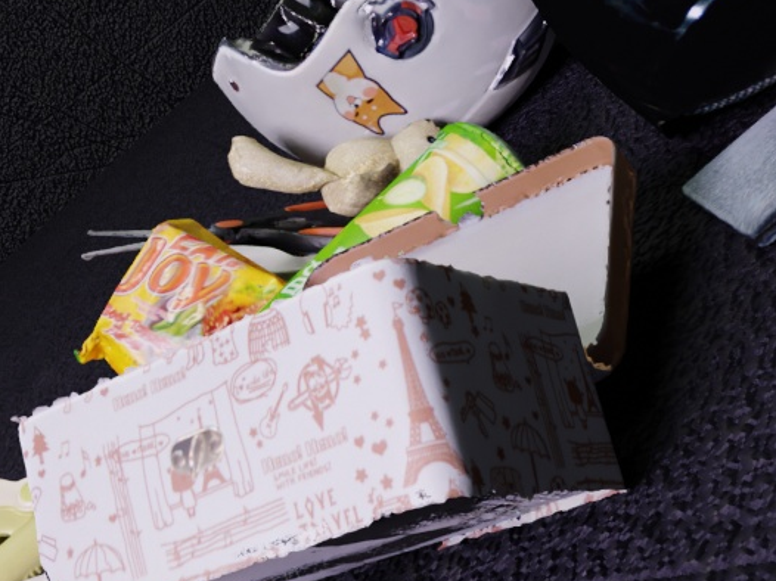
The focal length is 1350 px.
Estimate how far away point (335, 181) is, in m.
0.858
